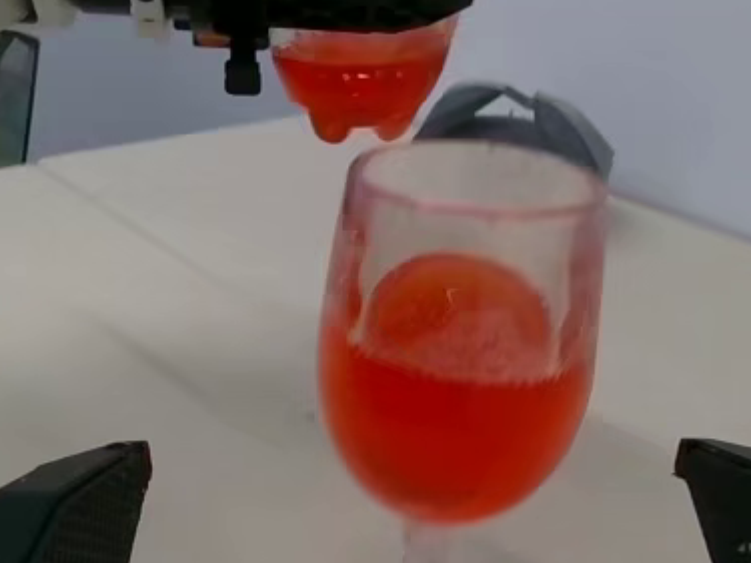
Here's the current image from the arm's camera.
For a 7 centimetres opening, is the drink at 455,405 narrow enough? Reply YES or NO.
YES
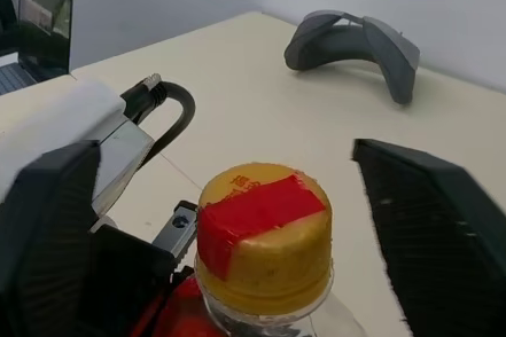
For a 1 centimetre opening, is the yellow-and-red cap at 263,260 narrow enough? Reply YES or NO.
NO
